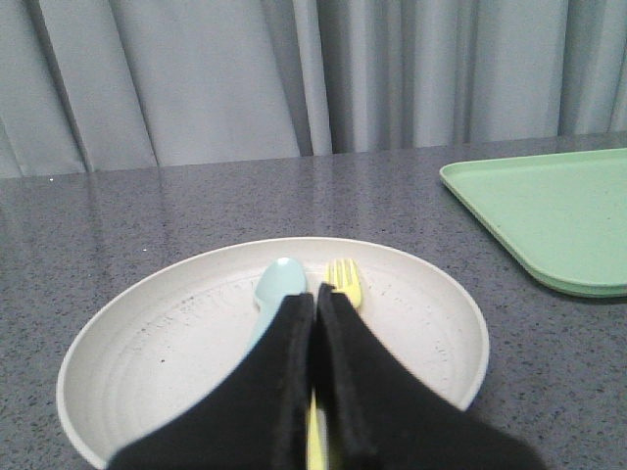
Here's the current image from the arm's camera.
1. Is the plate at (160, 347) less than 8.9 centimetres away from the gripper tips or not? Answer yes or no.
no
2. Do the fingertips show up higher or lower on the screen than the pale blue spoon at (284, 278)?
The fingertips are lower in the image.
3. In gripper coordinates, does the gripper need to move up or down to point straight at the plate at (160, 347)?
You'd move down.
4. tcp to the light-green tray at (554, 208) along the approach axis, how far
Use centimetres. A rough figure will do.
The light-green tray at (554, 208): 29 centimetres.
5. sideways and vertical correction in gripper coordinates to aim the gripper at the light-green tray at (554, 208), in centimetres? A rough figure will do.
Go 21 centimetres right and 7 centimetres down.
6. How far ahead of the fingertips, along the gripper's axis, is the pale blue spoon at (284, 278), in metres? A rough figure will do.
Approximately 0.18 metres.
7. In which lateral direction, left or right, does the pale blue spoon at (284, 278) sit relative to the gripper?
Left for the pale blue spoon at (284, 278).
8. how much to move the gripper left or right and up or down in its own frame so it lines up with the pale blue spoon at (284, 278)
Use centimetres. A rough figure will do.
You'd move 2 centimetres left and 8 centimetres down.
